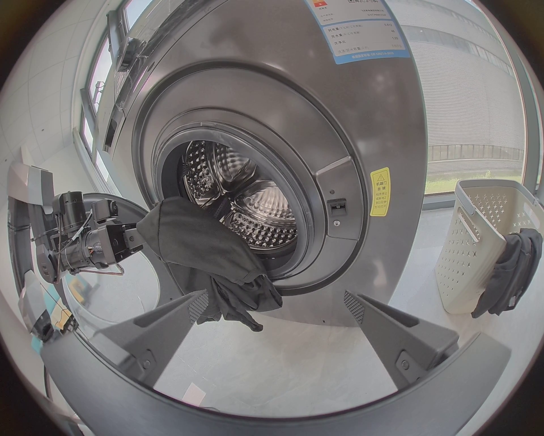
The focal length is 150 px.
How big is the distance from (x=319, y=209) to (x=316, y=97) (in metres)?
0.118

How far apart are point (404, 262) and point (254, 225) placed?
1.584 ft

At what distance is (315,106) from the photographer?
10.5 cm

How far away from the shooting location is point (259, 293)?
0.267m

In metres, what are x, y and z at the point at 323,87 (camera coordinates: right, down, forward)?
(0.042, -0.106, 0.092)

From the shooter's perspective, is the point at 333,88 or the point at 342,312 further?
the point at 342,312

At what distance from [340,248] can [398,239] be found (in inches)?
3.12

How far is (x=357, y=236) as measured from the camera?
17.2cm

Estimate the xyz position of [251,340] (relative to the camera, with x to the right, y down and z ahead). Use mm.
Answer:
(-77, 464, 457)

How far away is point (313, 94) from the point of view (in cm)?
9.8

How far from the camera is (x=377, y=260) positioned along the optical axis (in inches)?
7.09

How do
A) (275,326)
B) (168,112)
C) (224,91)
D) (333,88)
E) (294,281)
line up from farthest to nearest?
(275,326) → (294,281) → (168,112) → (224,91) → (333,88)

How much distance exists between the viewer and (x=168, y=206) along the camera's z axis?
194mm

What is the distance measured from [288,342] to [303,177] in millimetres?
541

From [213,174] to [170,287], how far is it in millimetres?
436

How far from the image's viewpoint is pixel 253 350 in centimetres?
42.2

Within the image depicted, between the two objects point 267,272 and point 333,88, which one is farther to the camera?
point 267,272

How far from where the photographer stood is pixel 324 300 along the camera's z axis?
0.958 ft

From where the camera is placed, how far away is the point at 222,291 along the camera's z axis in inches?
9.08

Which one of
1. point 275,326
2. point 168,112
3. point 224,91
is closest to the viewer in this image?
point 224,91

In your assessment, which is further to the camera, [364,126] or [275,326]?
[275,326]

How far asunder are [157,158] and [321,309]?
48.1 centimetres

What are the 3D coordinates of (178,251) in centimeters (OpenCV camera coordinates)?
(-13.1, 4.7, 18.2)
